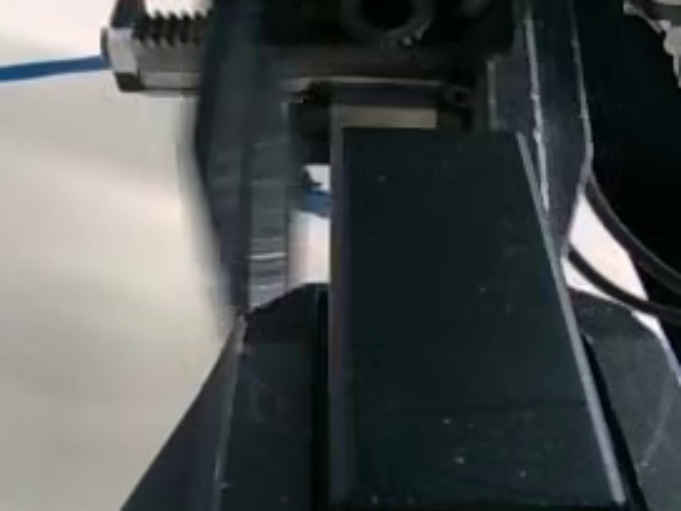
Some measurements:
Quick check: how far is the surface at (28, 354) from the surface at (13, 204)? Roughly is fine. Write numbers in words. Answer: Three inches
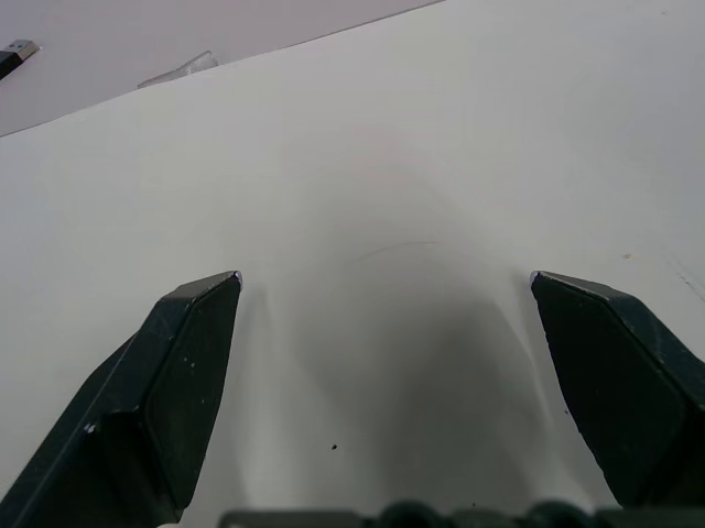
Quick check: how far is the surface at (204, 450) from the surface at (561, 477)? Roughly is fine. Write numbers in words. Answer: Three inches
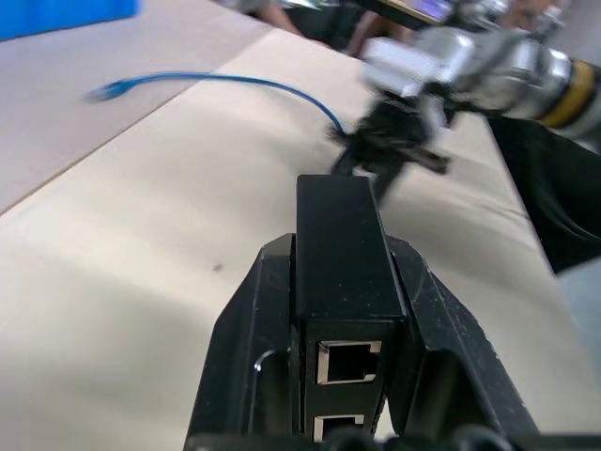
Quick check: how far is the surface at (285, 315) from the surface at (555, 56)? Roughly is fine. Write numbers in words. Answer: Fourteen inches
